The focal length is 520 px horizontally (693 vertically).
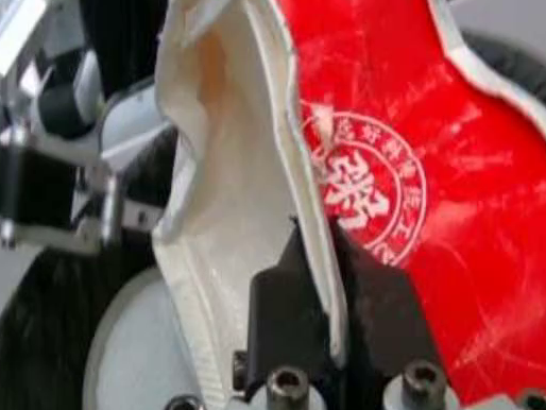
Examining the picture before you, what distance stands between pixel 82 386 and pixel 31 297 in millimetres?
43

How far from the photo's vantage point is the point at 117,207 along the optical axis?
257 mm

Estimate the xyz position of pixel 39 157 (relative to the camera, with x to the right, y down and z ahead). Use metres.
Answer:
(-0.101, -0.015, 0.227)

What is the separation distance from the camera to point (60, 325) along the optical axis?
0.861 feet

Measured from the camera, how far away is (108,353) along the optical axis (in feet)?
0.885

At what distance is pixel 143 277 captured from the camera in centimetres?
27.7

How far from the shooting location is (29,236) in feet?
0.751

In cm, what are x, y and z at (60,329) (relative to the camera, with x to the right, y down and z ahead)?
(-10.9, 4.8, 26.2)

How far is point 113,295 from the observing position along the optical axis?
27.5cm

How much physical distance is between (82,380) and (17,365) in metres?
0.033

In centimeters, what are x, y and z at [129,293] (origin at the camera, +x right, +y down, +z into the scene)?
(-7.6, 3.6, 27.5)

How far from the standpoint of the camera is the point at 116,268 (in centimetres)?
27.3

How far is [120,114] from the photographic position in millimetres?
1129

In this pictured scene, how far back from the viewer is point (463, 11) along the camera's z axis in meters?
0.667
